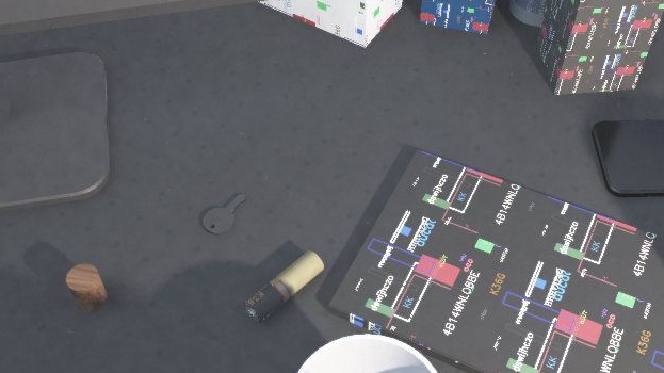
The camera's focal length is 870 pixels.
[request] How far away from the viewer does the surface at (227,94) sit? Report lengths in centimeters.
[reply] 77.3 centimeters.
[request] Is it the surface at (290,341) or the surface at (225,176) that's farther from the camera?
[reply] The surface at (225,176).
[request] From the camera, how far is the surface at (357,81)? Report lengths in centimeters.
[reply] 78.1 centimeters.
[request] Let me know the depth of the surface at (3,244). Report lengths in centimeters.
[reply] 67.5 centimeters.
